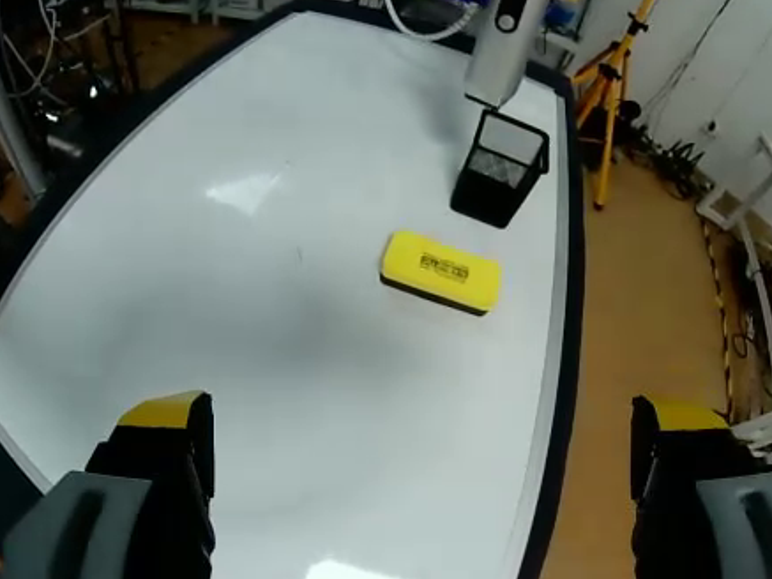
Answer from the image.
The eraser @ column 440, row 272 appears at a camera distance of 0.34 m.
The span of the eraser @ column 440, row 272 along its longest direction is 0.11 m.
